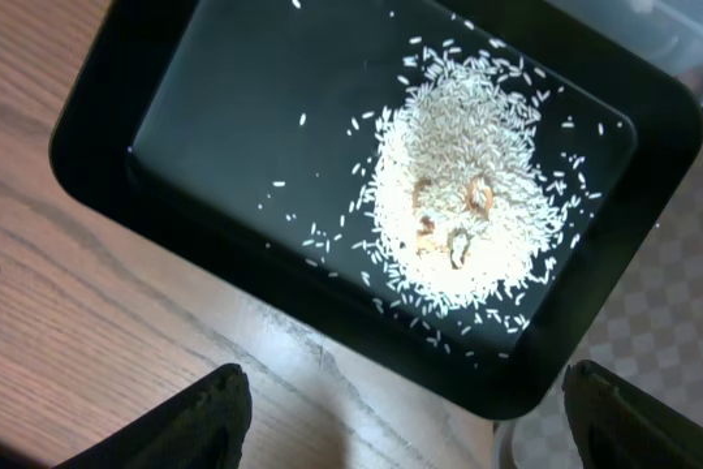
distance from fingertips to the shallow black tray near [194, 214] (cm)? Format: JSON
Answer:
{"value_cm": 19.5}
